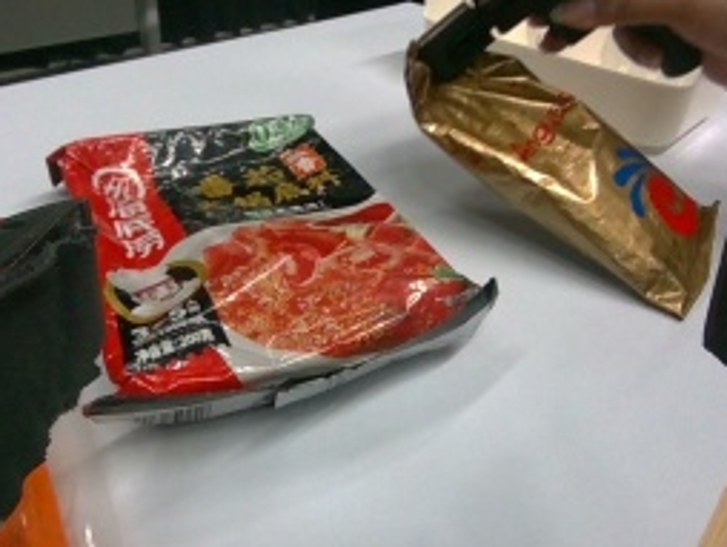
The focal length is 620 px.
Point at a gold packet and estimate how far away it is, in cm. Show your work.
Location: (516, 130)
Opposite edges: (524, 213), (594, 115)
Span in the image = √((594 − 524)² + (213 − 115)²) = 120 px
Real span ≈ 6.4 cm
Depth = focal length × real span / span in the image = 620 × 6.4 / 120 = 33.1 cm
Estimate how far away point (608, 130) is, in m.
0.325
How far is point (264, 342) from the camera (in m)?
0.206
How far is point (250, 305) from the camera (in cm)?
21.7
